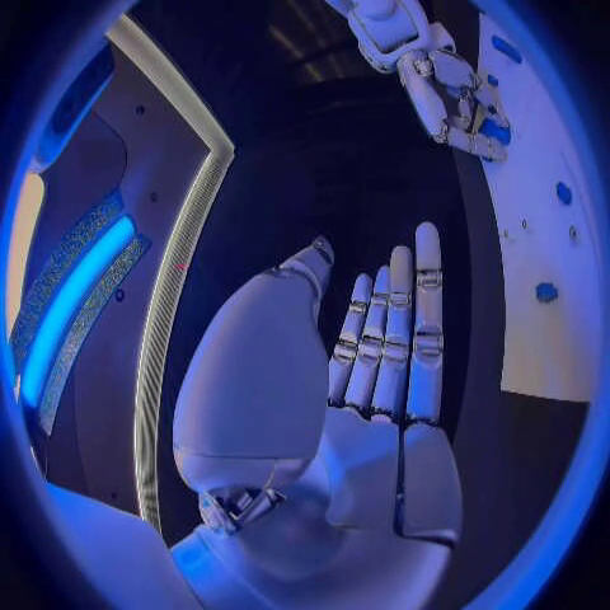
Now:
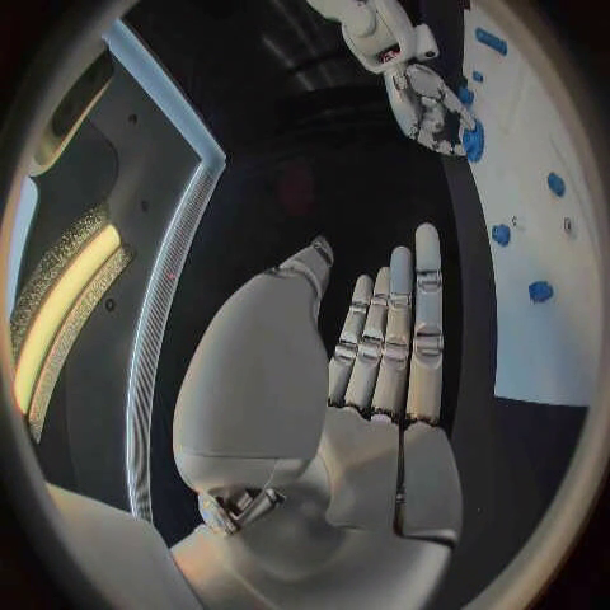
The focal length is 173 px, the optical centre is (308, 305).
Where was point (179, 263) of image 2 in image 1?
[188, 253]
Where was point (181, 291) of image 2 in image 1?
[189, 281]
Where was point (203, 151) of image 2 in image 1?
[212, 142]
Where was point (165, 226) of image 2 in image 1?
[174, 217]
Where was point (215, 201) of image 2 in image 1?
[224, 191]
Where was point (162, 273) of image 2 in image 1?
[170, 264]
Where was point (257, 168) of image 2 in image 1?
[266, 159]
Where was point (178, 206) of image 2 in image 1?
[187, 197]
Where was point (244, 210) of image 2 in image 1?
[254, 201]
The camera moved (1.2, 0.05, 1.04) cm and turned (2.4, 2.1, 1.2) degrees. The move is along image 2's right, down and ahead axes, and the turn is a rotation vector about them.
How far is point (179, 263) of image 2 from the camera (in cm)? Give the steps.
In image 1: (188, 253)
Lens distortion: too large to triangulate
Estimated depth ≈ 104.8 cm
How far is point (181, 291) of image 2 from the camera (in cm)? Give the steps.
In image 1: (189, 281)
Lens distortion: too large to triangulate
Estimated depth ≈ 99.0 cm
